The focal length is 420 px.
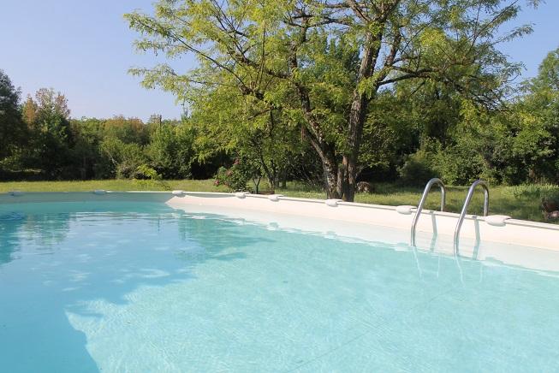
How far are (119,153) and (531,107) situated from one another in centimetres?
1831

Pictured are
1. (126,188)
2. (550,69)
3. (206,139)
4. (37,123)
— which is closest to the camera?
(206,139)

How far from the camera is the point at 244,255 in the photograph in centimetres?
616

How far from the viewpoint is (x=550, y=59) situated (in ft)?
105

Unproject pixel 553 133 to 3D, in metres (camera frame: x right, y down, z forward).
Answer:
(11.58, -2.26, 17.97)

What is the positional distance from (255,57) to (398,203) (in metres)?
5.57

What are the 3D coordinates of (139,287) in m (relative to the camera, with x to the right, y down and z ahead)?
(-1.51, 1.09, 4.59)

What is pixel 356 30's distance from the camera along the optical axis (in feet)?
29.0

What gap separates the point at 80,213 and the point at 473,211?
9438mm

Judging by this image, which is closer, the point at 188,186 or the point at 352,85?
the point at 352,85

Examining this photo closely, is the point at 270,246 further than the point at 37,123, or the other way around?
the point at 37,123

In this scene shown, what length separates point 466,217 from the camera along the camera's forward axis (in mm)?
6723

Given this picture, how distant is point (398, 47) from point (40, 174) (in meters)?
20.1

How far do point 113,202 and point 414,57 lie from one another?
859 centimetres

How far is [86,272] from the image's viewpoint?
518 centimetres

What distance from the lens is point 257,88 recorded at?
31.1 feet

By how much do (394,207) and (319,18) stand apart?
14.9ft

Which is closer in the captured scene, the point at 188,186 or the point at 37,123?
the point at 188,186

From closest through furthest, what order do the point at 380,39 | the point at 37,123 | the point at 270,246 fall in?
the point at 270,246 < the point at 380,39 < the point at 37,123

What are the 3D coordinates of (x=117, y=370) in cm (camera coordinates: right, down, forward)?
(-107, 122, 282)

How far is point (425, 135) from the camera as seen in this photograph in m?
11.7

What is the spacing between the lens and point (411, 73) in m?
9.48

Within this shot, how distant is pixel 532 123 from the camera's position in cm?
882
